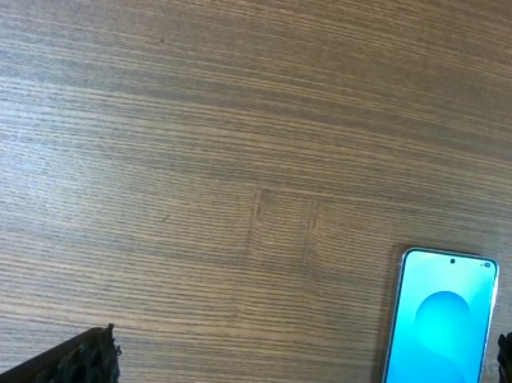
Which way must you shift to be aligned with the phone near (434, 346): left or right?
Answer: right
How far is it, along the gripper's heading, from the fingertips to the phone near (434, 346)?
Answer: 13.8 cm
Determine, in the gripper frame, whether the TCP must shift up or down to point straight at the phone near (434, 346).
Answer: down
